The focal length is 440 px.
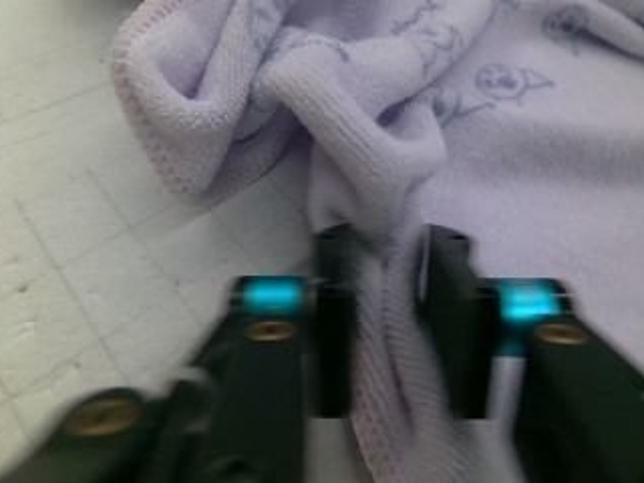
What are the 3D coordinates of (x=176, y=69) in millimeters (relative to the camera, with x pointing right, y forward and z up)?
(-33, 101, 39)

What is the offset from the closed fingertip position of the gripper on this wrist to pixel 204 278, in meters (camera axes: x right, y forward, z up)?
(-0.047, 0.001, -0.002)

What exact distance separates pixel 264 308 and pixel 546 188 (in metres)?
0.10

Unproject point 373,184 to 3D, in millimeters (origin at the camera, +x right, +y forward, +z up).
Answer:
(11, 96, 13)

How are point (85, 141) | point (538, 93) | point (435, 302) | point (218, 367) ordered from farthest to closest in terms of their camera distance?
point (538, 93) > point (85, 141) > point (435, 302) > point (218, 367)

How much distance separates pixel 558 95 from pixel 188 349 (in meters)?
0.15

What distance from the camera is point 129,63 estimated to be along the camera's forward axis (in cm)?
9.4

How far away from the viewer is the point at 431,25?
0.14m

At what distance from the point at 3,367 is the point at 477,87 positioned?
6.31 inches

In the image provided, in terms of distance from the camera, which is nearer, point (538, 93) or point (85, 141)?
point (85, 141)

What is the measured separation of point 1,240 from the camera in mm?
116

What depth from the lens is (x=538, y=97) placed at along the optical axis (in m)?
0.15

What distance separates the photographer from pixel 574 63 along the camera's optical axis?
0.17 metres

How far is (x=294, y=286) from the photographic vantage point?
0.261 feet

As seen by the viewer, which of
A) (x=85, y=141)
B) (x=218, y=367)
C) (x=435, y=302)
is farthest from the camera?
(x=85, y=141)

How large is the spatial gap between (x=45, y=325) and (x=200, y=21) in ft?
0.26

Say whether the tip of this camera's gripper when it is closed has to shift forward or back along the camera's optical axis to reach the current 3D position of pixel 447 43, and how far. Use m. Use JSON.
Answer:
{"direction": "forward", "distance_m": 0.034}

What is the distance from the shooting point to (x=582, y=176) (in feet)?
0.43

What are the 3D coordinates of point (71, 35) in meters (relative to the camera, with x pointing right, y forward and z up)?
(-0.089, 0.161, 0.074)

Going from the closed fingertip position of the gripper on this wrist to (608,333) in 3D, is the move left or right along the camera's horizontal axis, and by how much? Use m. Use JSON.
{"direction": "right", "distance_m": 0.049}

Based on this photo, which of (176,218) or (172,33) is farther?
(176,218)

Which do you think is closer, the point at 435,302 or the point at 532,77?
the point at 435,302

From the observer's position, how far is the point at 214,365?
66 millimetres

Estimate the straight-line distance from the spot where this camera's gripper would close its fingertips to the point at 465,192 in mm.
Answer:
34

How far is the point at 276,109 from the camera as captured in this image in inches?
4.16

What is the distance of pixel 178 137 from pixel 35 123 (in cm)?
6.8
